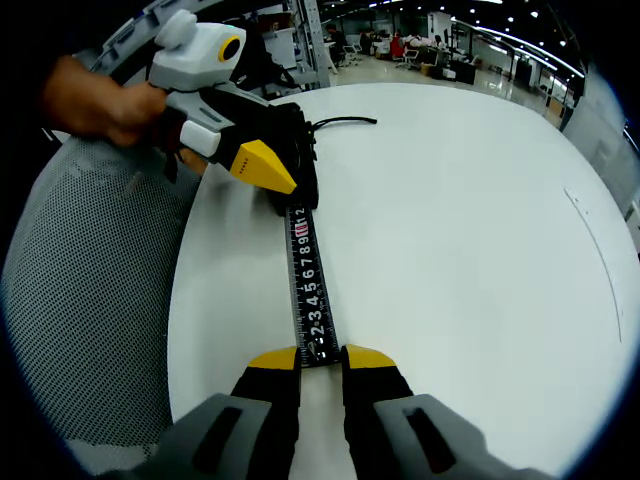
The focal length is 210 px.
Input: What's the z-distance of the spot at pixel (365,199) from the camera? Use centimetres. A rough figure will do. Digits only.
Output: 19
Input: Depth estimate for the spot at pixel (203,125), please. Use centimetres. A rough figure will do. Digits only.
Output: 11
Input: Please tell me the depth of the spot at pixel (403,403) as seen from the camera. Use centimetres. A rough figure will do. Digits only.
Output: 5
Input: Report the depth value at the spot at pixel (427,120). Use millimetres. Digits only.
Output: 275
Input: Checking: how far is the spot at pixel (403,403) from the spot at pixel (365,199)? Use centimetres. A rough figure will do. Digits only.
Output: 17
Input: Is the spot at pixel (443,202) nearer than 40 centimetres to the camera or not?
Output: yes
